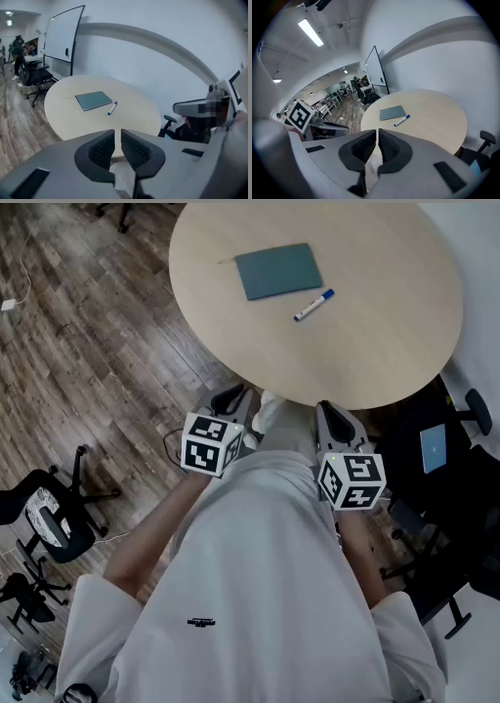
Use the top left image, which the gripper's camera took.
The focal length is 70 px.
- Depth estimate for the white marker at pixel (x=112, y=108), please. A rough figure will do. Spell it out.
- Fifty-one centimetres.
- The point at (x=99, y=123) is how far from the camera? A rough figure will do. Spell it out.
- Thirty-seven centimetres.
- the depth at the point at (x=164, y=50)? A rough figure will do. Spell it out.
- Eighty-two centimetres.
